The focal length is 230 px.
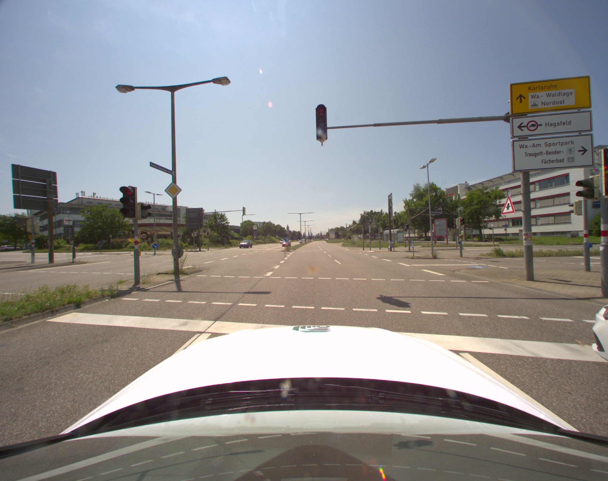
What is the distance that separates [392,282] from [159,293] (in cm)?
745

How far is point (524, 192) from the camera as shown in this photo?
45175 millimetres

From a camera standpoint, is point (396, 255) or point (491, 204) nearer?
point (396, 255)

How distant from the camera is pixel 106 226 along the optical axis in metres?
46.2

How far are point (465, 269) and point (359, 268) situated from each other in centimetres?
495

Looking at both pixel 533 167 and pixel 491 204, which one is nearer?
pixel 533 167

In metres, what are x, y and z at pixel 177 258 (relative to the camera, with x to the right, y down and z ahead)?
(-11.37, 1.71, 19.86)

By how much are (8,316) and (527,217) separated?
209 feet

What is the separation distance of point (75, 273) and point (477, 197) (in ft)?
176

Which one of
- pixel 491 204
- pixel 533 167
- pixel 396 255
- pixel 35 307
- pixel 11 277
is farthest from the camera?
pixel 491 204

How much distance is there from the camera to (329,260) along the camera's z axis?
1681 centimetres

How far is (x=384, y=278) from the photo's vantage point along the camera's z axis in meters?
8.60

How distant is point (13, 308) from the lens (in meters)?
4.70

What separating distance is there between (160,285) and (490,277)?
39.5 feet

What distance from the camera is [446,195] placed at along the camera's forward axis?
61.1 meters

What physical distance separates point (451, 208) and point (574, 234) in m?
23.9

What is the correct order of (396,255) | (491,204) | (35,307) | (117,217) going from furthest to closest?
(117,217), (491,204), (396,255), (35,307)

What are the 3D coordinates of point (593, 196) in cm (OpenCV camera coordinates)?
(731, -109, 583)

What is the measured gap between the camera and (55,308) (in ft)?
16.5

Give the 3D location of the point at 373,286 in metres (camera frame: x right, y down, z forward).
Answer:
(2.06, 1.49, 7.23)

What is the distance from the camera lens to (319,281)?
27.1 ft

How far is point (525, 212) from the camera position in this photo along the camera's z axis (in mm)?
45248

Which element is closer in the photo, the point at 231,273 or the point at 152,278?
the point at 152,278
